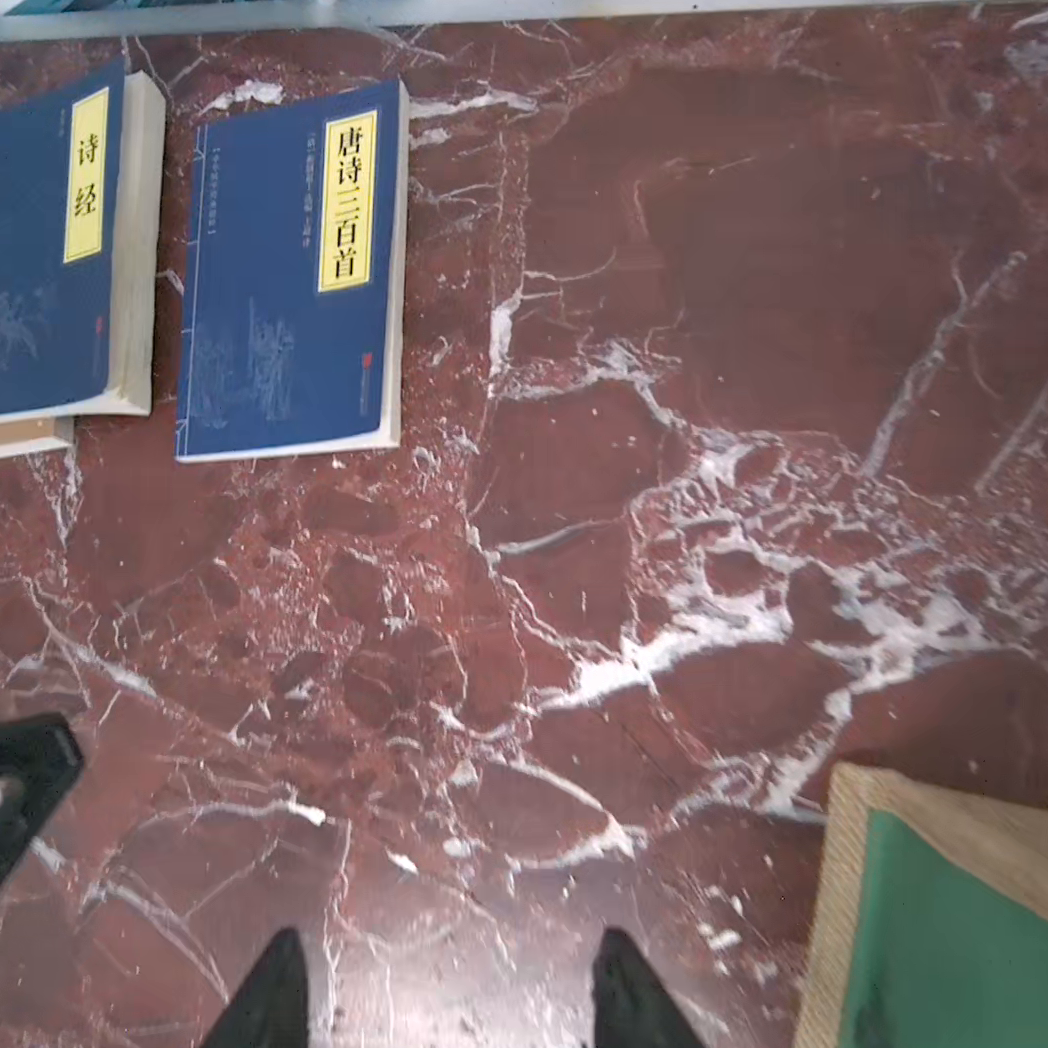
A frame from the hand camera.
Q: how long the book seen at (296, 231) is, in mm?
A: 189 mm
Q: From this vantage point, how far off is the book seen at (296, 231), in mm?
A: 367 mm
